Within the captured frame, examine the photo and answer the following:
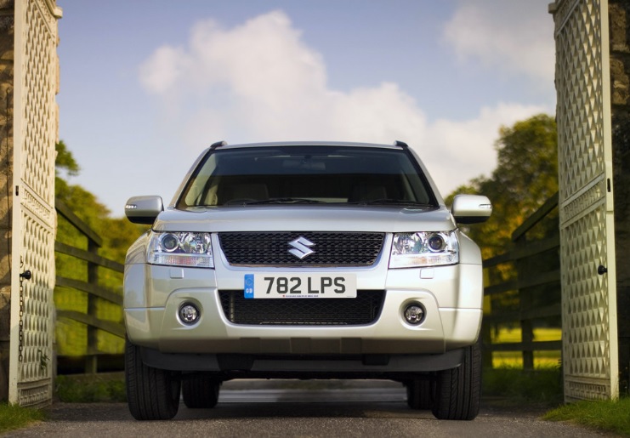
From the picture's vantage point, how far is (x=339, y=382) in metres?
23.0

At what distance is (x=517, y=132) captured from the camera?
2472 inches

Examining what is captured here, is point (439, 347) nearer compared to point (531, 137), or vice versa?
point (439, 347)

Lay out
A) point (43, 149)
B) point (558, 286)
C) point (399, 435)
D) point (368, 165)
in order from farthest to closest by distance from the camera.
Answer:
point (558, 286)
point (43, 149)
point (368, 165)
point (399, 435)

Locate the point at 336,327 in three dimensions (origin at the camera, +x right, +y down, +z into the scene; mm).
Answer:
(120, 609, 10110)

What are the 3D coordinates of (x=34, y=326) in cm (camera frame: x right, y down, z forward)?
(-232, 89, 1482)

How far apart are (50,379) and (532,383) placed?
467 centimetres

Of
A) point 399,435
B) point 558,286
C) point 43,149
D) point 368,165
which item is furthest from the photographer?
point 558,286

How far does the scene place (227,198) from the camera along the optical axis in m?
12.4

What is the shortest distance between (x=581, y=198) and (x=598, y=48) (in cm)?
153

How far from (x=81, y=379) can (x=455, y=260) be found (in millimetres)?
8942

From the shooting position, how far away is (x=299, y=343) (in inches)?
399

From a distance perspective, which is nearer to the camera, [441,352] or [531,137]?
[441,352]

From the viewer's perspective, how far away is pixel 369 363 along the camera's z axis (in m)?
10.5

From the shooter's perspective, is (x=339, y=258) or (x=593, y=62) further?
(x=593, y=62)

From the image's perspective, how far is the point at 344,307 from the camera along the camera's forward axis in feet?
33.3

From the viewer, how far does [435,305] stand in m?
10.2

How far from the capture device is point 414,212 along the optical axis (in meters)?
10.9

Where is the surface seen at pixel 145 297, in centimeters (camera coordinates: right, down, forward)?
(-99, 46, 1047)

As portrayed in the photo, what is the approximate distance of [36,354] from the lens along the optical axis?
14970 millimetres

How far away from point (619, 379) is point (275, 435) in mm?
4654

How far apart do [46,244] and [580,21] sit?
200 inches

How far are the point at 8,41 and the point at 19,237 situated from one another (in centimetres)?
255
